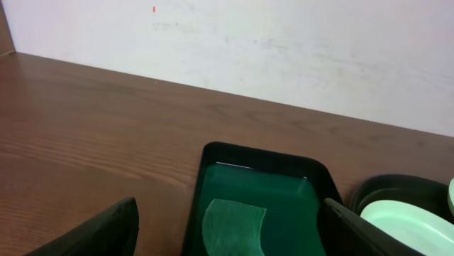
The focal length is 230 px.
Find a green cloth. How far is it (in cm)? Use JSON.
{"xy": [234, 217], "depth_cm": 25.0}
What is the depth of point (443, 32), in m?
0.489
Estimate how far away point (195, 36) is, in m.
0.518
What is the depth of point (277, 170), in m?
0.362
